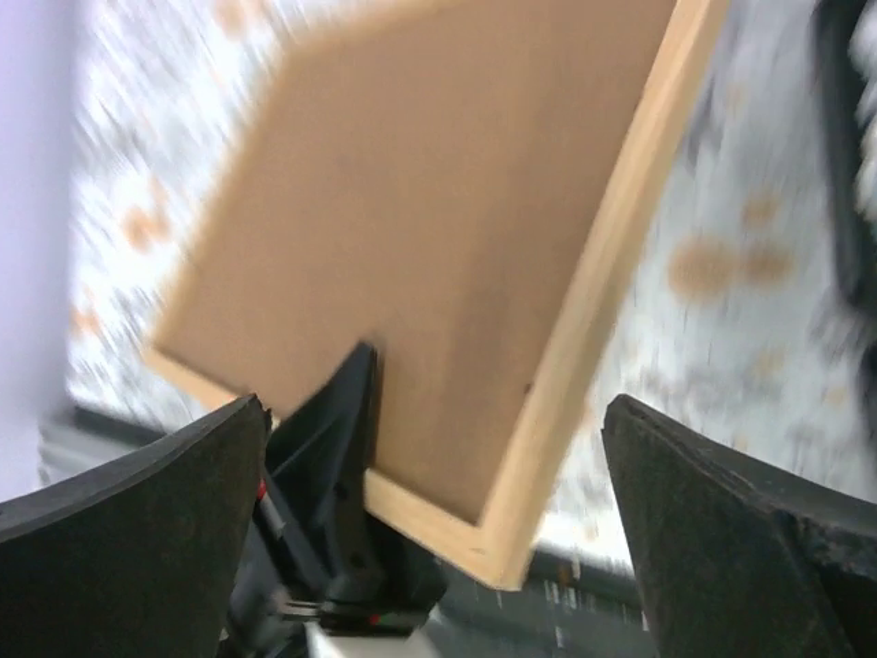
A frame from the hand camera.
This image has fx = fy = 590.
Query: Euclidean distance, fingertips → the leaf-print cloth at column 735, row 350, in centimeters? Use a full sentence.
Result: From the end effector fingertips to the leaf-print cloth at column 735, row 350 it is 34.3 cm.
